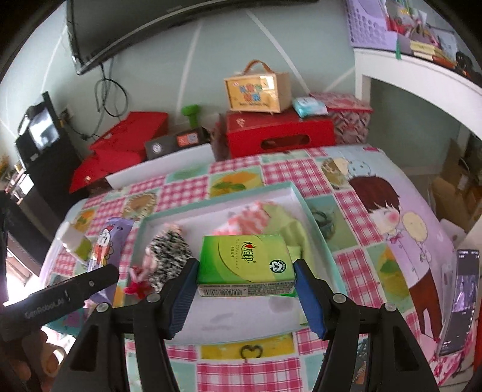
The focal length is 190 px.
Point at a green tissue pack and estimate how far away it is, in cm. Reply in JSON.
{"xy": [236, 266], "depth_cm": 11.2}
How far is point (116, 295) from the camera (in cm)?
24.6
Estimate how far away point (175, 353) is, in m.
0.178
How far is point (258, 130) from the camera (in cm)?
49.3
